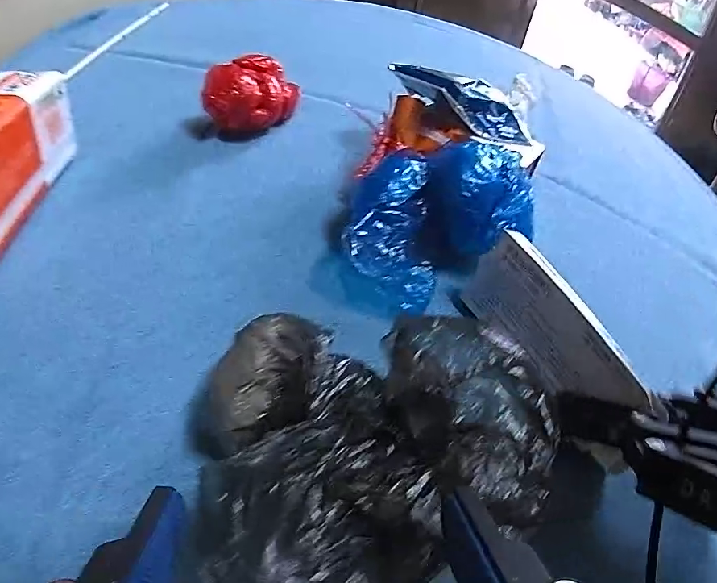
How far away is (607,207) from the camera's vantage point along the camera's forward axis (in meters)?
0.389

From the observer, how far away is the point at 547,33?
2.506 m

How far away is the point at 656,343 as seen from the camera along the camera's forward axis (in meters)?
0.284

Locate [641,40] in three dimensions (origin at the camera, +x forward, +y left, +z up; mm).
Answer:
(2277, -1658, 1517)

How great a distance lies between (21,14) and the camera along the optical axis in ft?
1.379

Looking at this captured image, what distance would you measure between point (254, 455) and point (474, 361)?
78mm

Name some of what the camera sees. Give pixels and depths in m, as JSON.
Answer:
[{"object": "round table", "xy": [6, 429], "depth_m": 0.166}]

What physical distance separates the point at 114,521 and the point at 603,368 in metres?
0.213

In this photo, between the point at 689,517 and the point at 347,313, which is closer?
the point at 689,517

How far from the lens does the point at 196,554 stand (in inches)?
5.92

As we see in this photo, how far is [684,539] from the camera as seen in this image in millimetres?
191

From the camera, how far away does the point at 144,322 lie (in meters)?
0.218

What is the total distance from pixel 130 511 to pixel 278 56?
45.0 centimetres

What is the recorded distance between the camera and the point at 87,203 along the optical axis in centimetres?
26.9

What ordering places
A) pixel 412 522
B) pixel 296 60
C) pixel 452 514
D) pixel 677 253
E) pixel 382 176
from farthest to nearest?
pixel 296 60 → pixel 677 253 → pixel 382 176 → pixel 412 522 → pixel 452 514

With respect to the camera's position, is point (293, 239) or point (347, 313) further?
point (293, 239)

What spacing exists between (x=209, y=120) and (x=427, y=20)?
499mm

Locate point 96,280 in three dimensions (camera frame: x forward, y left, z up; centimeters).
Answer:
(23.0, 13.4, 0.9)
